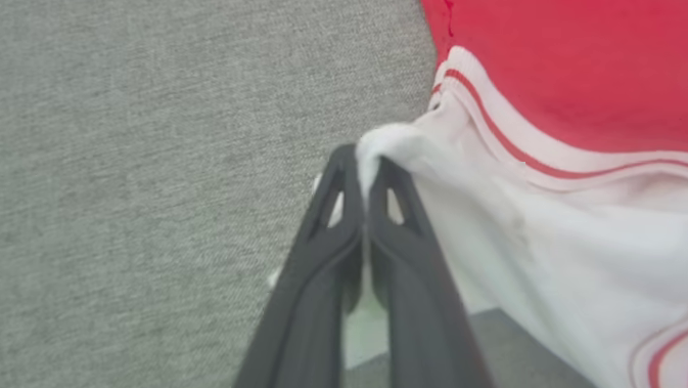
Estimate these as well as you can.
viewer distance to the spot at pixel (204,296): 6 in
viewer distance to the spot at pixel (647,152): 6 in
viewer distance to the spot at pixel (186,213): 6 in
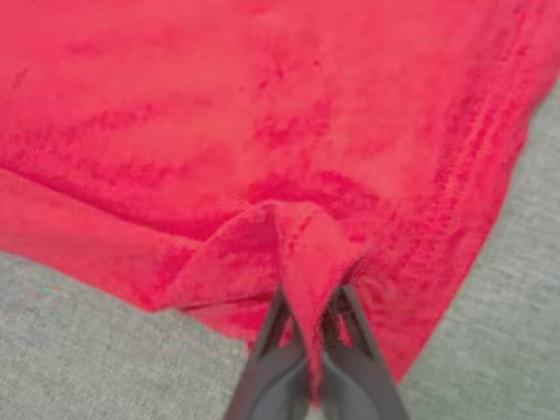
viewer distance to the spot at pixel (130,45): 6 in
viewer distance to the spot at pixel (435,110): 6 in
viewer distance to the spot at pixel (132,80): 6 in
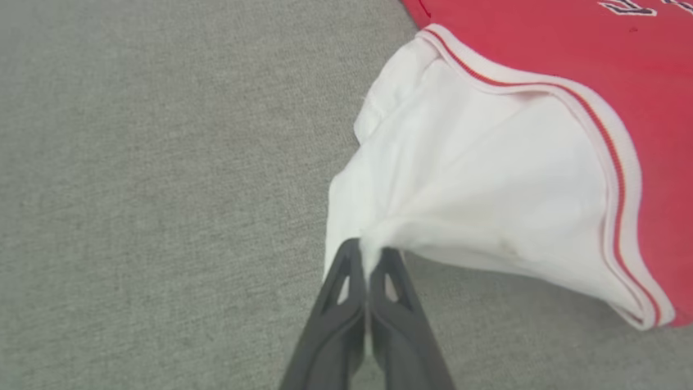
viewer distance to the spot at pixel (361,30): 9 in
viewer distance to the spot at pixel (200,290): 6 in
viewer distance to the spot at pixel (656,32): 8 in
